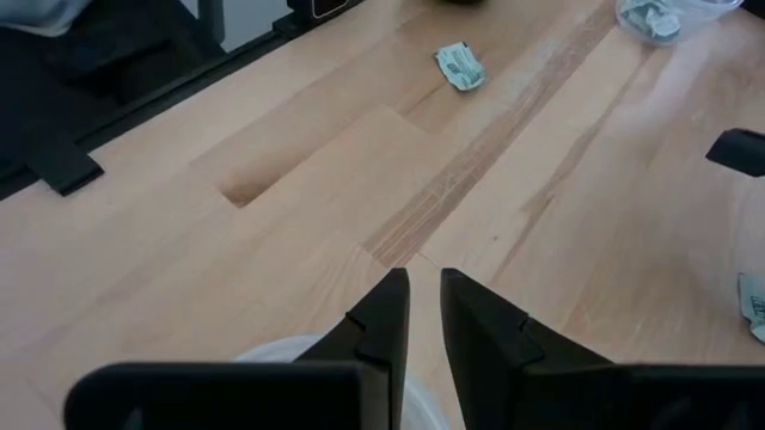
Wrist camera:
Input: In this picture, how far from the camera is the container at column 662, row 22? Tell me briefly.
Output: Depth: 37.6 centimetres.
Input: Homework: given the wrist camera view, must the robot's hand move up or down to point directly at the container at column 662, row 22? Tell me briefly.
Output: Up, in the camera frame.
Input: How far should I advance the hand so its fingertips are level with the pale green packet at column 463, row 71? Tell me briefly.
Output: Around 23.7 centimetres to go.
Input: wrist view, how much up or down to line the jaws with the pale green packet at column 463, row 71? Tell me briefly.
Output: Target offset 5.8 centimetres up.
Input: Relative to the gripper, how far over to the left or right is the container at column 662, row 22? Tell me briefly.
Output: 26.2 centimetres to the right, roughly.
